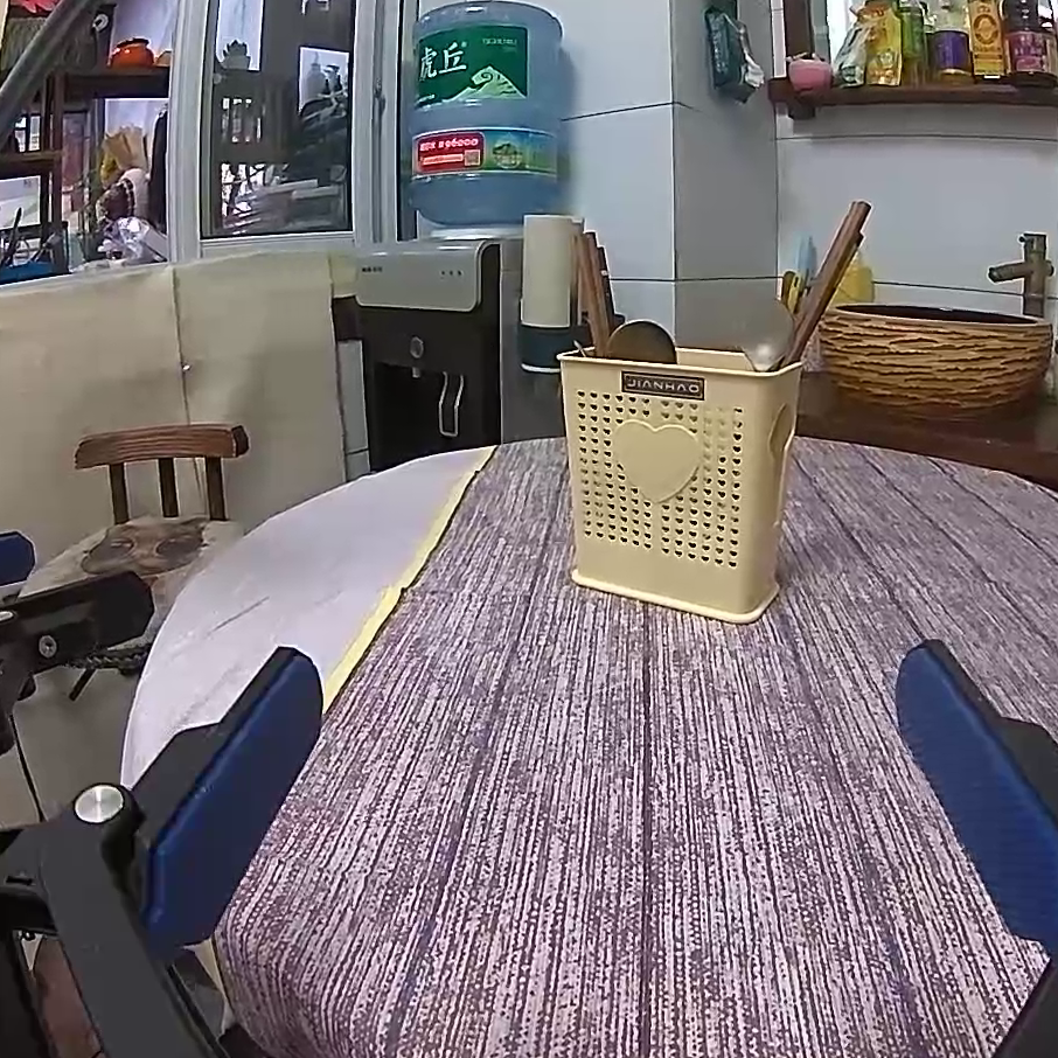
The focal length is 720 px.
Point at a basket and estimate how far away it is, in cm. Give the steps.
Position in the image: (674, 451)
Edges: (569, 472), (782, 491)
Size in pixels = sqrt((782 - 569)**2 + (491 - 472)**2) = 214 px
Physical size ~ 13.5 cm
Distance = focal length * physical size / size in pixels = 720 * 13.5 / 214 = 45.4 cm
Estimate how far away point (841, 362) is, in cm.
101.5
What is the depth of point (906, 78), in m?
1.117
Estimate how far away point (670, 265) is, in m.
1.149
